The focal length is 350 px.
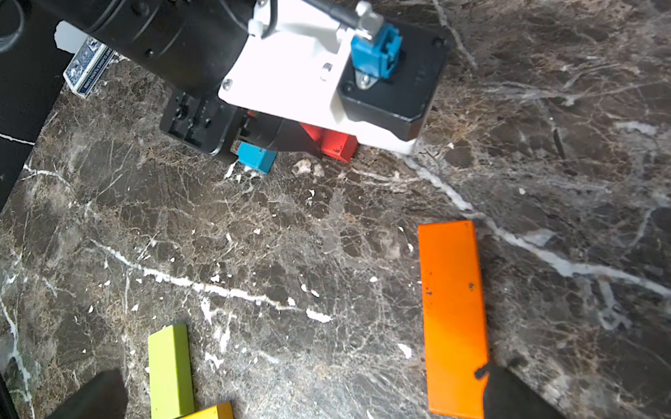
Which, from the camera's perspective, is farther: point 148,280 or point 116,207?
point 116,207

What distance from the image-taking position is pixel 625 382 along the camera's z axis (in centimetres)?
17.3

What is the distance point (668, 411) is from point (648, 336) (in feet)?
0.088

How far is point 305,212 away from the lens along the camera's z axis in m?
0.261

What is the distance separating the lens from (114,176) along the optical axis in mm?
381

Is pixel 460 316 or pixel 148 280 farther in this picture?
pixel 148 280

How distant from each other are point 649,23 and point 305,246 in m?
0.226

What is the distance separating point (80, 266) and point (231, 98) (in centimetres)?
33.0

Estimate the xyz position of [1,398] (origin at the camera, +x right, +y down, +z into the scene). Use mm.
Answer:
(-375, 197, 369)

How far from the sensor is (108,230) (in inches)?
14.18

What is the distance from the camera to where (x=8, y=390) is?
37.0cm

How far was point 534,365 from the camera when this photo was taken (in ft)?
0.614

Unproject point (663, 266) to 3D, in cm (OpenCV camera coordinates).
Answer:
(14.4, 2.2, 17.7)

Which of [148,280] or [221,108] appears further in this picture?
[148,280]

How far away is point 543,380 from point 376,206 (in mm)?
118

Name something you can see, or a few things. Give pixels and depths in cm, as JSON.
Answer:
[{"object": "orange block", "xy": [451, 320], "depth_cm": 19.3}]

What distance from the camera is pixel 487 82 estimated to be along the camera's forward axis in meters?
0.229

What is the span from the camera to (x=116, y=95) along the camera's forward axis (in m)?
0.425
